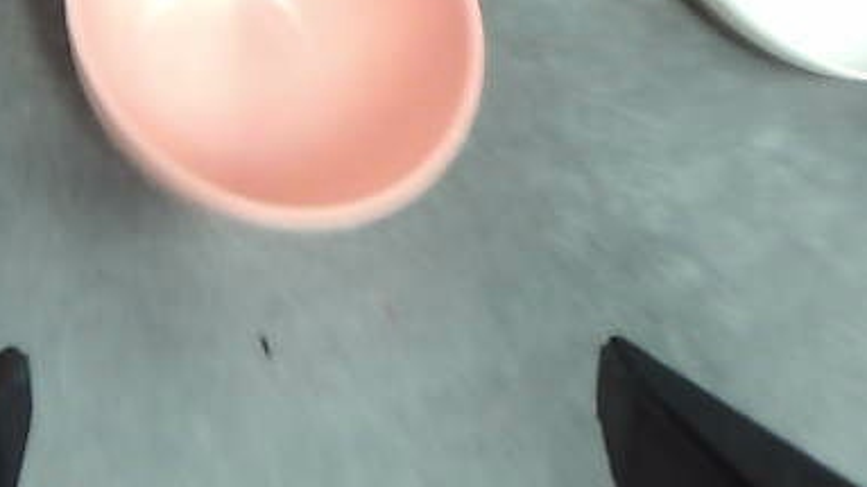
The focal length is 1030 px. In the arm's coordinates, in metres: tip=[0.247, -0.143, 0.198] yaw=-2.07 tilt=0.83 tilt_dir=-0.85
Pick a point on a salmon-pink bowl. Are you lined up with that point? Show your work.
Salmon-pink bowl: pixel (272, 16)
Spot straight below the gripper: (93, 483)
Gap right in the image: about 0.043 m
Gap up in the image: about 0.143 m
Image right, in the arm's axes = (cos(yaw), sin(yaw)) = (cos(-2.07), sin(-2.07)) = (-0.479, -0.878)
Image up, in the arm's axes = (-sin(yaw), cos(yaw)) = (0.878, -0.479)
Move = gap right * image right + gap up * image up = 0.043 * (-0.479, -0.878) + 0.143 * (0.878, -0.479) = (0.105, -0.106) m
New position = tip + move = (0.247, -0.143) + (0.105, -0.106) = (0.352, -0.249) m
Distance to move = sqrt(0.105^2 + (-0.106)^2) = 0.149 m
Lined up (within 0.02 m)? 0.149 >= 0.02, so no
